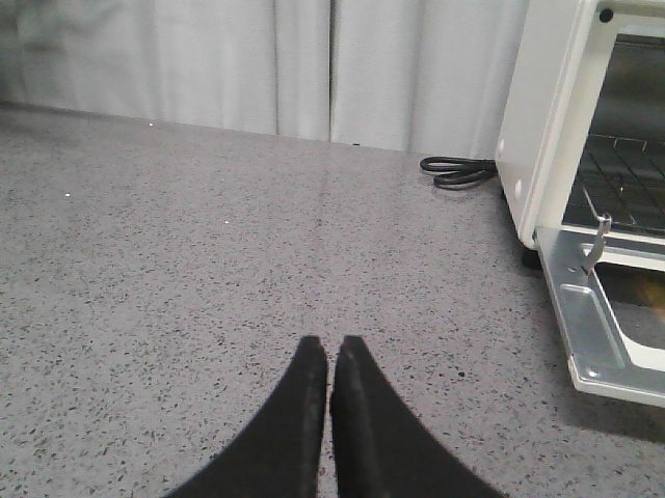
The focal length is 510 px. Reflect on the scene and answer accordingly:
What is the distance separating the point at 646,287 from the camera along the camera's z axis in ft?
1.273

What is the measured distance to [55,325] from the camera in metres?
0.309

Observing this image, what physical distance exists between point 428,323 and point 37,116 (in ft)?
2.004

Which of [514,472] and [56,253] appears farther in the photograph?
[56,253]

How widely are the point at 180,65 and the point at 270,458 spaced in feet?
2.246

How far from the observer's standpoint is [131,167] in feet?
1.799

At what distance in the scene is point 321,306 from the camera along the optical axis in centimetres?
34.3

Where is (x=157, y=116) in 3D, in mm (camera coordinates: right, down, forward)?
(-243, -154, 712)

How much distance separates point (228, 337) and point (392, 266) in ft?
0.477

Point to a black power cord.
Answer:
(457,171)

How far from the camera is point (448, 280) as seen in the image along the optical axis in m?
0.383

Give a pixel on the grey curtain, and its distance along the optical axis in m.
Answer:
[261,62], 0.650 m

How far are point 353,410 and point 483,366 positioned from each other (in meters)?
0.238

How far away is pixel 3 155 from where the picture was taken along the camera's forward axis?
559mm

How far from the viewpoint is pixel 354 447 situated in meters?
0.074

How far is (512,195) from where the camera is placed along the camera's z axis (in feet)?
1.404

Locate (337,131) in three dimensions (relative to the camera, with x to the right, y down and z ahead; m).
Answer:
(0.005, -0.128, 0.673)

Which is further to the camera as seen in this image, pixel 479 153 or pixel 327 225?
pixel 479 153

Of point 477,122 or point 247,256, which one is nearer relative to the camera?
point 247,256
